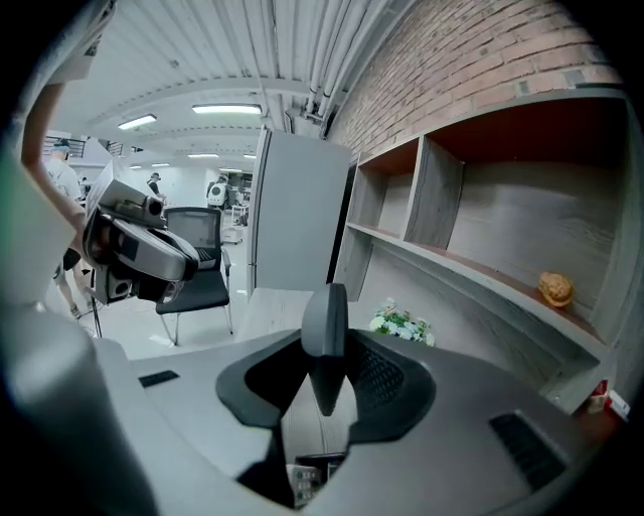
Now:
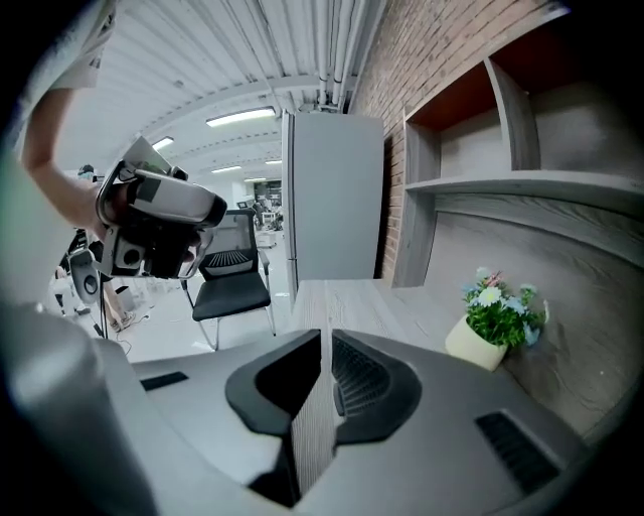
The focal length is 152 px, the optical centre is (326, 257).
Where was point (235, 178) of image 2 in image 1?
[211, 165]
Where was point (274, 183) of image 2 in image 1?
[249, 176]
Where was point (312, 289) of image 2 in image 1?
[264, 297]
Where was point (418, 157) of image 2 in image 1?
[362, 199]
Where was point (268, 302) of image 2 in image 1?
[227, 302]
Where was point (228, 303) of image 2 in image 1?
[190, 300]
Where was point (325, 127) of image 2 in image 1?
[298, 151]
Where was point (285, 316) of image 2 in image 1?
[240, 316]
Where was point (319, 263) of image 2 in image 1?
[276, 270]
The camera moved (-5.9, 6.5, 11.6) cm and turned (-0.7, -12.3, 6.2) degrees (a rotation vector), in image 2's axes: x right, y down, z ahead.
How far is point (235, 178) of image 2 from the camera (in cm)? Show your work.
Same point in image 1: (211, 165)
Lens distortion: too large to triangulate
Depth ≈ 382.8 cm
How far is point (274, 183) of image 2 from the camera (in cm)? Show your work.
Same point in image 1: (249, 176)
Lens distortion: too large to triangulate
Depth ≈ 408.1 cm
